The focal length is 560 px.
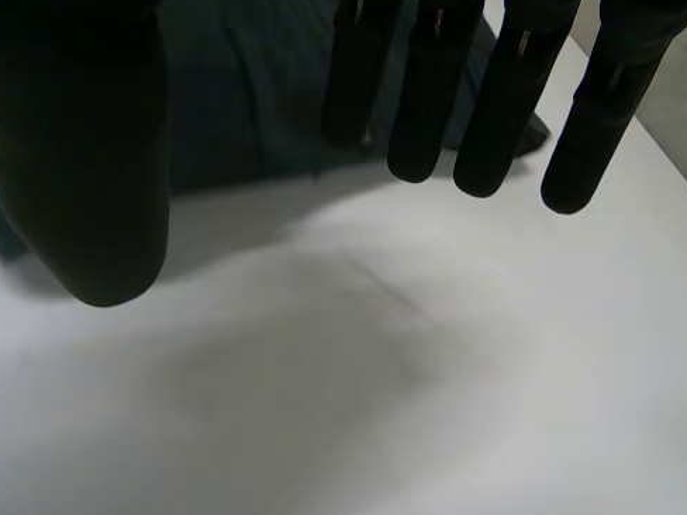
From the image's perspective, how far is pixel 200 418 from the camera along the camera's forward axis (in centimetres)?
16.7

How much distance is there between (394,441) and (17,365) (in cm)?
12.2

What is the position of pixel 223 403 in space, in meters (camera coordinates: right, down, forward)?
(-0.038, 0.046, 0.173)

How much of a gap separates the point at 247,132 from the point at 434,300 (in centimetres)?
11.4

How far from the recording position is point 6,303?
6.26 inches

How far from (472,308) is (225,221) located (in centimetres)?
12.2

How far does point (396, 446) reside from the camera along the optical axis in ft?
0.643

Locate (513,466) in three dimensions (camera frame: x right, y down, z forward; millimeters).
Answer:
(68, 84, 218)

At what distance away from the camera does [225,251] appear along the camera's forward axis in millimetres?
209

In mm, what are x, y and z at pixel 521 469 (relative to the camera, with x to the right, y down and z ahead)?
(72, 86, 220)

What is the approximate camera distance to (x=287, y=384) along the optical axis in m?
0.189

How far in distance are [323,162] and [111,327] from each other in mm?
134

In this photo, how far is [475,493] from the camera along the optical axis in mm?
202

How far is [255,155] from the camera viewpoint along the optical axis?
0.247 m

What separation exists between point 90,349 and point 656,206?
19.18 inches

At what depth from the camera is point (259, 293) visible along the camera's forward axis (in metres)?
0.205

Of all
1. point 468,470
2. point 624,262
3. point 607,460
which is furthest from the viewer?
point 624,262

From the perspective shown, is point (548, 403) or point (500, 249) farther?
point (500, 249)

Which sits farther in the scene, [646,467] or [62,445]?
[646,467]

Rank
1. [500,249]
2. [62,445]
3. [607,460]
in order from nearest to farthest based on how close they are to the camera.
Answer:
[62,445]
[607,460]
[500,249]

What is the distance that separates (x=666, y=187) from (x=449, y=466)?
1.524 feet

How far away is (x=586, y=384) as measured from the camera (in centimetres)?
27.4

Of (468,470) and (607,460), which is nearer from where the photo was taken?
(468,470)
